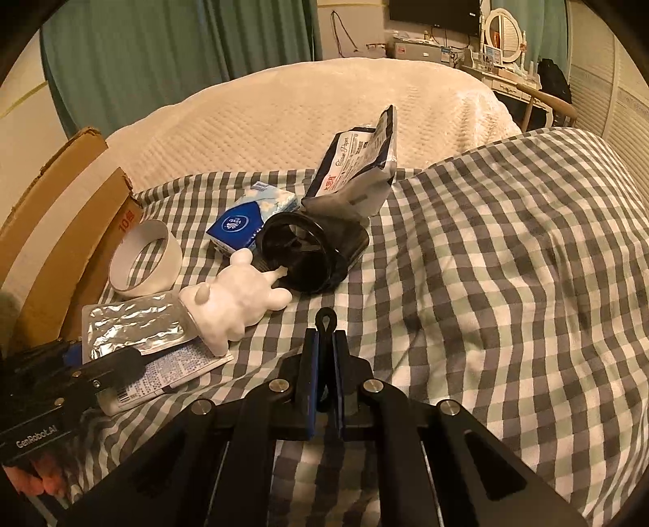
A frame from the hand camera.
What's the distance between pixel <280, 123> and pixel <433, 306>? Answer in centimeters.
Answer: 27.9 cm
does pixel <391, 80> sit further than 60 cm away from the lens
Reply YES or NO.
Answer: NO
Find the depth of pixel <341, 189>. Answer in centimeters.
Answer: 17.0 cm
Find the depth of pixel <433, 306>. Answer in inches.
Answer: 4.5 in
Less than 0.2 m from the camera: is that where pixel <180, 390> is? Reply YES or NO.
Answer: YES
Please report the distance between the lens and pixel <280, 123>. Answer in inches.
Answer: 10.7 in
